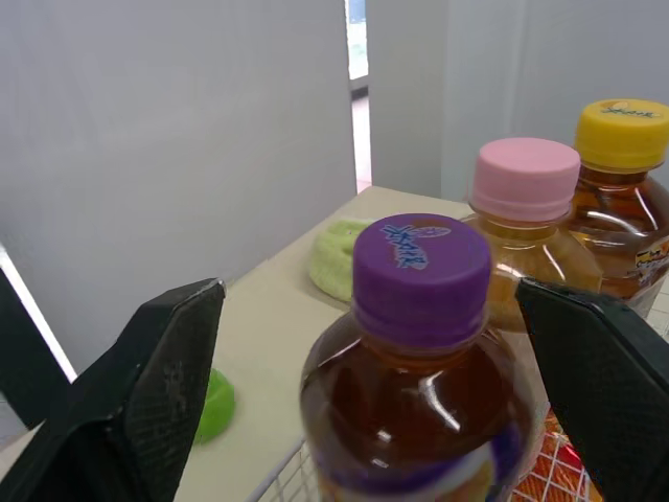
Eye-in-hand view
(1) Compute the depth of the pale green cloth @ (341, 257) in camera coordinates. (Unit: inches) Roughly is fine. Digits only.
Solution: 21
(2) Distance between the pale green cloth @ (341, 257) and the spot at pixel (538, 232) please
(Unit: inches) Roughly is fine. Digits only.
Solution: 16
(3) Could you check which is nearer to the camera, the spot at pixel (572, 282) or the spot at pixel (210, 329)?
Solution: spot at pixel (210, 329)
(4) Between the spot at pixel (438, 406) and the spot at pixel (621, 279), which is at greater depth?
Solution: spot at pixel (621, 279)
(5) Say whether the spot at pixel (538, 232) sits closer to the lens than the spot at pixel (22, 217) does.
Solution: yep
